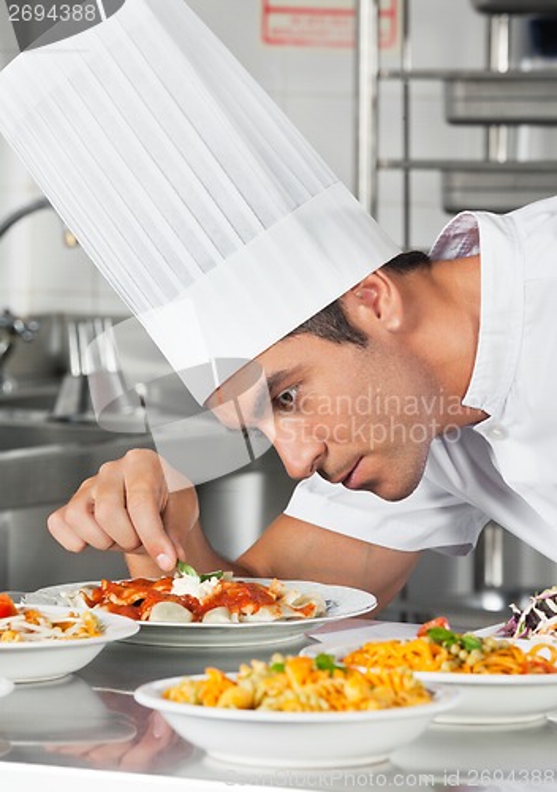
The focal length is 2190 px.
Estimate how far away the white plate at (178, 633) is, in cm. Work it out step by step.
Endpoints: (24, 603), (375, 603)
Physical span ~ 28.4 cm
Span in the image = 375 - 24 = 351 px
Distance from the camera = focal length * physical span / span in the image = 2190 * 28.4 / 351 = 177.2 cm
